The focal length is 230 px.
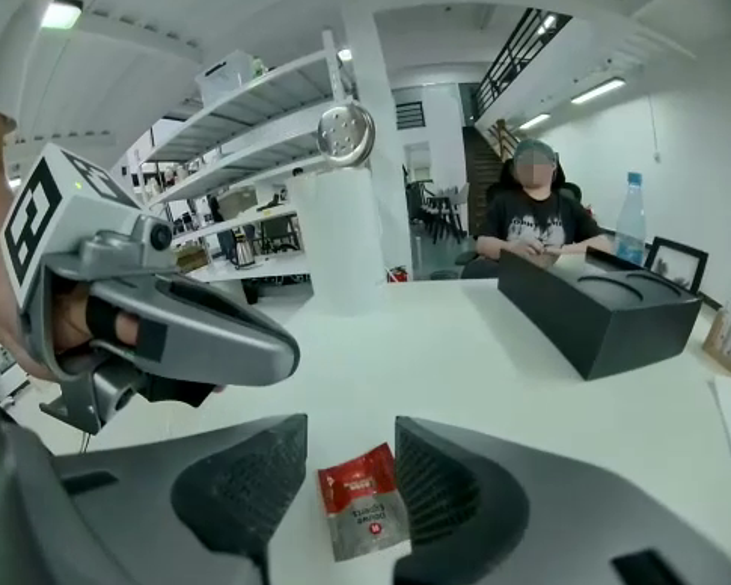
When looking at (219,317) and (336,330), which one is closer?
(219,317)

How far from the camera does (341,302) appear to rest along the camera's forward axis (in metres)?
0.381

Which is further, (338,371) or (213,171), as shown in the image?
(213,171)

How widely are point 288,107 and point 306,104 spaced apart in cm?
14.8

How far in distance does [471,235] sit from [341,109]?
11.547 ft

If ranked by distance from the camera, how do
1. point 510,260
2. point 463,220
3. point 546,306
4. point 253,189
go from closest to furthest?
point 546,306 → point 510,260 → point 253,189 → point 463,220

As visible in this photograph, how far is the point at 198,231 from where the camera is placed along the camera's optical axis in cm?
152.7

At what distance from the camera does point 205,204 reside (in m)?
2.044

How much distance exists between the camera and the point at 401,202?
1579 millimetres

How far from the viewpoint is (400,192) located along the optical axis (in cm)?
155.3

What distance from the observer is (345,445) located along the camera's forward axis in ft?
0.536

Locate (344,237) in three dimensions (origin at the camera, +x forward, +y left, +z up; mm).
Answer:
(346, 32, 85)

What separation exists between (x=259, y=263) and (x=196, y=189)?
926 millimetres

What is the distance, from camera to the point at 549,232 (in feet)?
2.823

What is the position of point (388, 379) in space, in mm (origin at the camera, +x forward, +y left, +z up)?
(234, -25, -93)

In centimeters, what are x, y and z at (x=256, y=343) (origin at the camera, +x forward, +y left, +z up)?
(9.8, 5.1, -2.3)

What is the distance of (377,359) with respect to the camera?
0.269m

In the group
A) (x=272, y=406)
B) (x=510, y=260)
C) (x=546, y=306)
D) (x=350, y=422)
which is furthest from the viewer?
(x=510, y=260)

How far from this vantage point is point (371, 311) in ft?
1.270

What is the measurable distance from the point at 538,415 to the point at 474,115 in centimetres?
756.5

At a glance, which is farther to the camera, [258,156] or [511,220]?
[258,156]

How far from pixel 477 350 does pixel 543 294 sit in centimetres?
11.7

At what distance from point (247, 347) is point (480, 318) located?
31.6 centimetres
